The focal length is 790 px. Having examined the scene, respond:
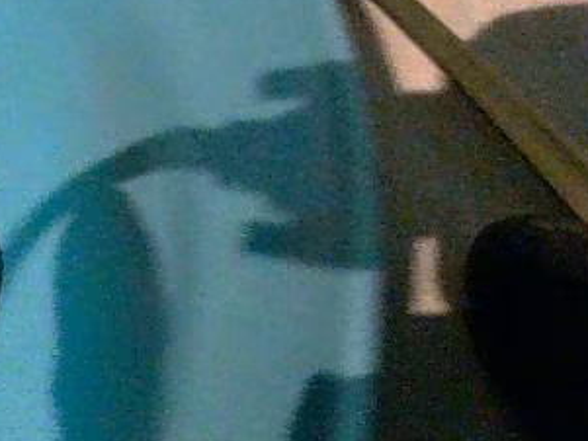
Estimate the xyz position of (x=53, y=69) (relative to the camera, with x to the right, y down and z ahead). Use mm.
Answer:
(-42, -26, 132)

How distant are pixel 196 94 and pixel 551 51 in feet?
0.171

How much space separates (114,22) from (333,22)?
4.4 centimetres

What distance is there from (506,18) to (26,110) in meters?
0.081

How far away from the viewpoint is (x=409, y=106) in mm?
122

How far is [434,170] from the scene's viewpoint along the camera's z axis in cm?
11.6

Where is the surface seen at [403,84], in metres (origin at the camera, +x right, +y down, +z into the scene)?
(0.016, -0.021, 0.124)

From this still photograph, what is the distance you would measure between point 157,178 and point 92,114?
2.2 centimetres

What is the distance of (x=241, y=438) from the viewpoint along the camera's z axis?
0.083 metres

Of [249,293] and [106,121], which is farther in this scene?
[106,121]

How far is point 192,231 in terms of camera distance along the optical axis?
10.2 centimetres

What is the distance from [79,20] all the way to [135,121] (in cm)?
2.6

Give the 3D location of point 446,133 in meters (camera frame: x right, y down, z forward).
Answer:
(0.022, -0.013, 0.119)

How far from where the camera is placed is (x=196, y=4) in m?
0.111

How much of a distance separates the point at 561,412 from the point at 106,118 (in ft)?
0.250

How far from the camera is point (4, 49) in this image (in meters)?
0.141

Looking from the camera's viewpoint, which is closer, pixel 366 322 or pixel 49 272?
pixel 366 322

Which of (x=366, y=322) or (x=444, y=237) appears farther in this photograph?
(x=444, y=237)

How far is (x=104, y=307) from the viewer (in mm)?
111

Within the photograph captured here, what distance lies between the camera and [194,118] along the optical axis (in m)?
0.107

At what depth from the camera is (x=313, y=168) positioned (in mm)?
91
